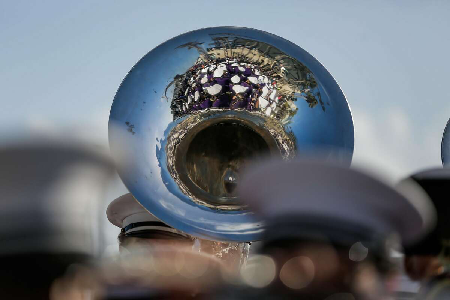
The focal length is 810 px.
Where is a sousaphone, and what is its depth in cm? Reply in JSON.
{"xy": [220, 124], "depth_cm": 218.2}
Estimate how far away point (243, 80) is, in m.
2.121
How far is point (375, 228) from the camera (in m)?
1.362
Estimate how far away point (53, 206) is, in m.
1.316
